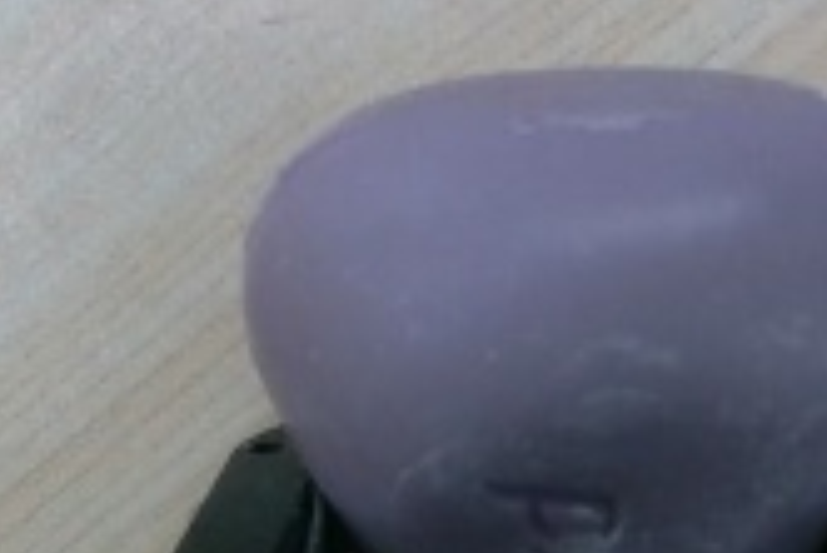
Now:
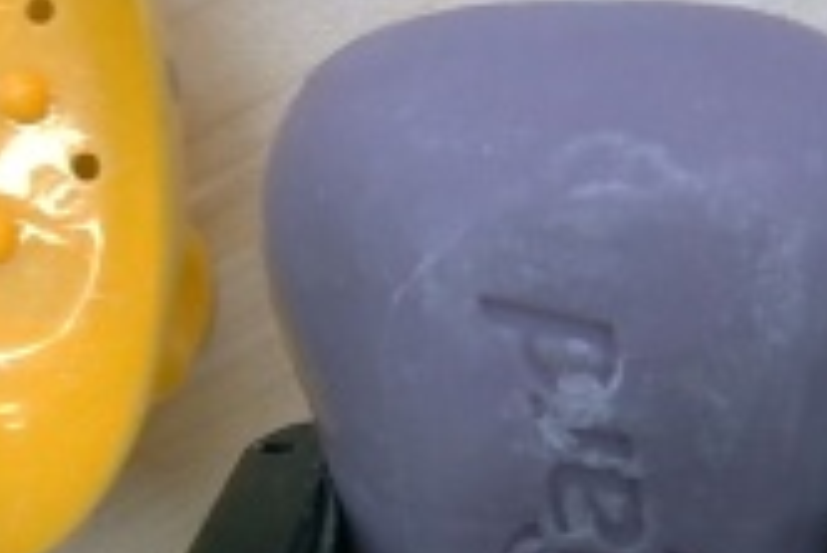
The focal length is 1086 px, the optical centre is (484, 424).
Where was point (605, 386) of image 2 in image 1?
moved
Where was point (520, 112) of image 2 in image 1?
moved
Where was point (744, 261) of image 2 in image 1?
moved
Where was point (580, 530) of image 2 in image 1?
moved
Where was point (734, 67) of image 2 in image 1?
moved
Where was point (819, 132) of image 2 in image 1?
moved
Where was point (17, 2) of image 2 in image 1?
out of view
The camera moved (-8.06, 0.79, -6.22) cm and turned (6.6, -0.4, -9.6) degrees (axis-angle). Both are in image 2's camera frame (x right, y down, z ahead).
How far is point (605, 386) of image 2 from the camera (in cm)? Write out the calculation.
Match in image 1: it moved, so can't triangulate
Depth ≈ 6.8 cm
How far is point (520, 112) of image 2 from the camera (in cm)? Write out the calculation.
Match in image 1: it moved, so can't triangulate
Depth ≈ 6.9 cm
